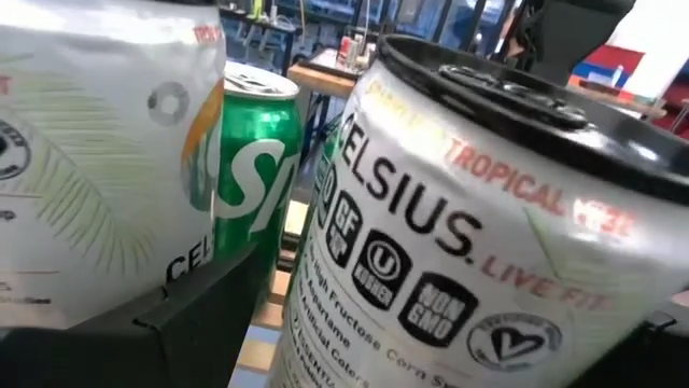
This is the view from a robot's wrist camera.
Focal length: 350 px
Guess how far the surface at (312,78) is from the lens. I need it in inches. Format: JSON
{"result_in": 55.8}
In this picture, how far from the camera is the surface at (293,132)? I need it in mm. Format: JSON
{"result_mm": 144}
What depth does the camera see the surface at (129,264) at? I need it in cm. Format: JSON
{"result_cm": 7.3}
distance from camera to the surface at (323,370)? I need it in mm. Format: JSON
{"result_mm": 72}
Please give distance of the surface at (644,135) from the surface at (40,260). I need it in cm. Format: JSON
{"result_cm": 11.7}
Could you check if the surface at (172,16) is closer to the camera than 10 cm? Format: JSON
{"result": true}
